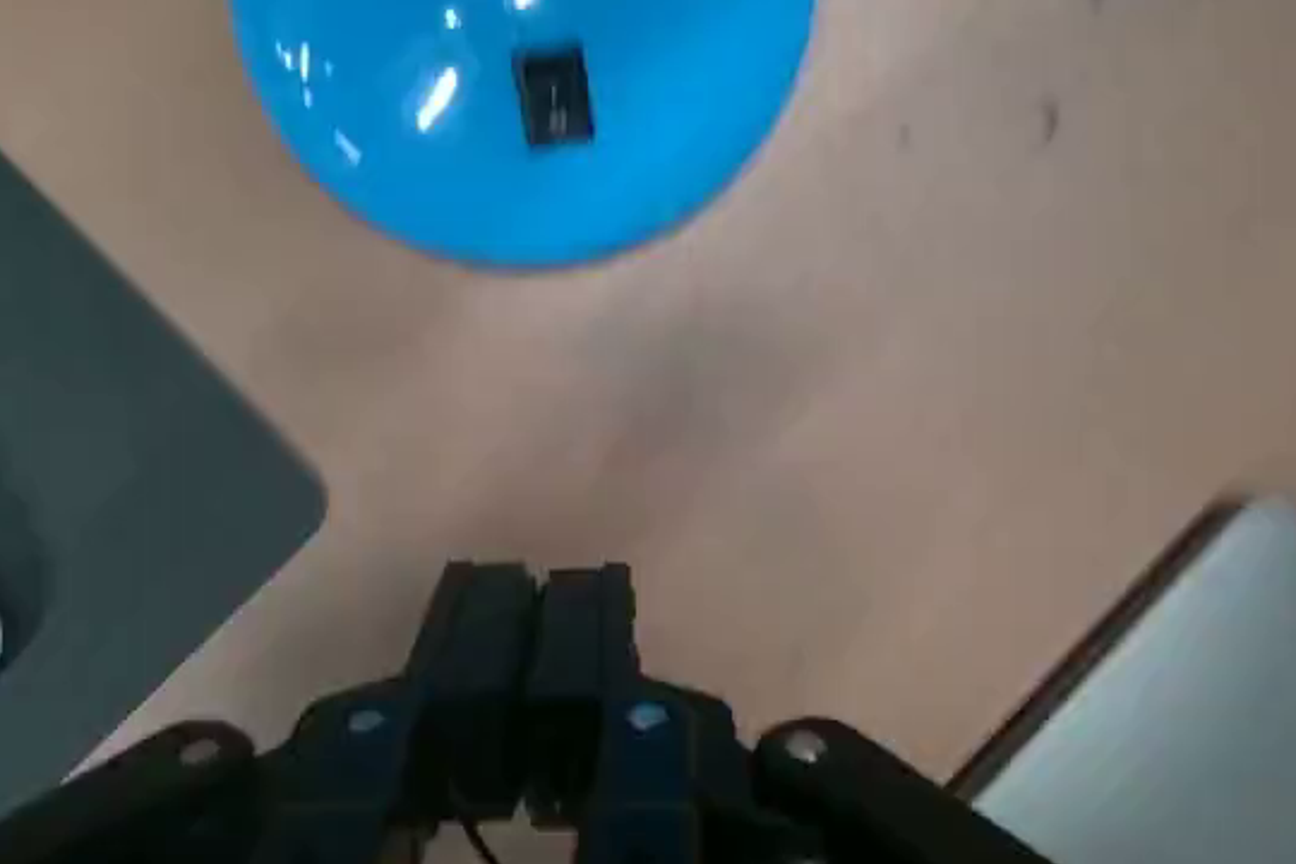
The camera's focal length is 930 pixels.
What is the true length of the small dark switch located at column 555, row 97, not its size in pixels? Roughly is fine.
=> Roughly 2 cm.
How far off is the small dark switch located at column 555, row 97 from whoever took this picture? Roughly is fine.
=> Roughly 21 cm.
